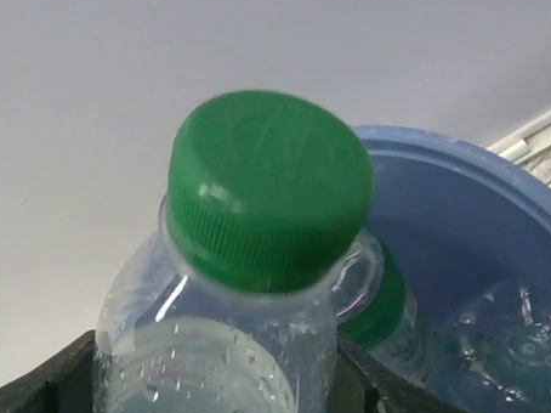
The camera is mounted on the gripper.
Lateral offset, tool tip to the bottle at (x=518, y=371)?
right: 0.116 metres

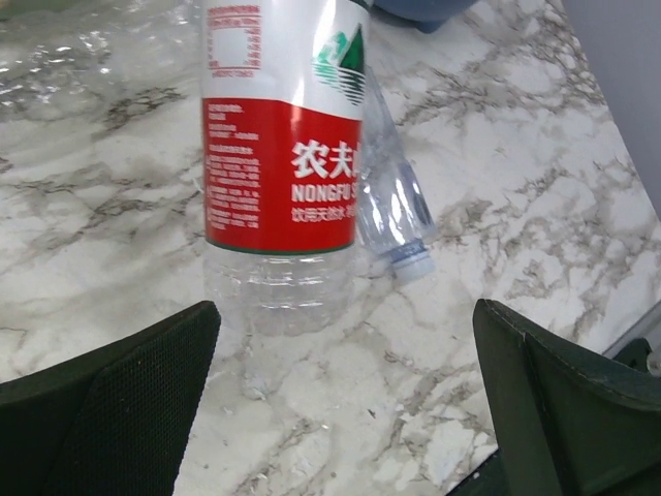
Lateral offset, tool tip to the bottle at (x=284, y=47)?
left: 0.019 metres

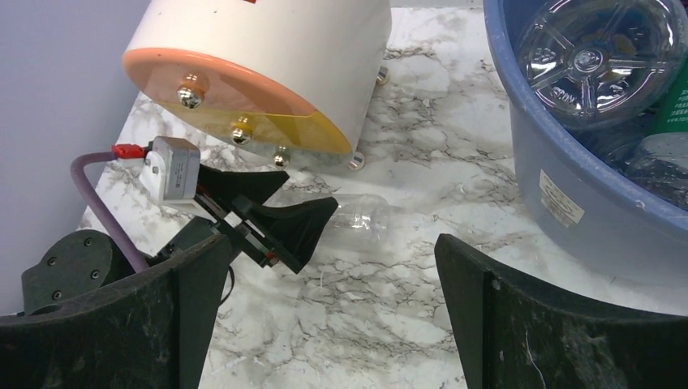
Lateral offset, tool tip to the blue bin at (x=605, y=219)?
right: 0.121 metres

